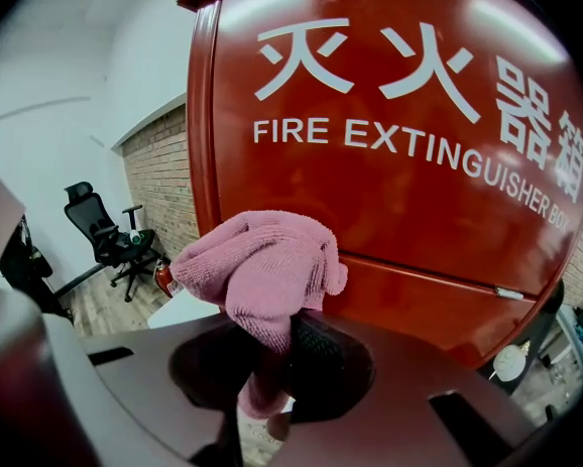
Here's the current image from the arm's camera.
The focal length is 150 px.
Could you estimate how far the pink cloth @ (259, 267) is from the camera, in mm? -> The depth is 74 mm.
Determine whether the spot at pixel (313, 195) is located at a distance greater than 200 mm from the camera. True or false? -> False.
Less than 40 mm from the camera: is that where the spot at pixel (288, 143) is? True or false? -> False.
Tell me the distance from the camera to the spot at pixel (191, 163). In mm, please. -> About 89 mm from the camera.
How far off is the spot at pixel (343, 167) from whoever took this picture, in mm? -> Maybe 62 mm.
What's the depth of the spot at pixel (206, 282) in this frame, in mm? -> I'd estimate 76 mm.
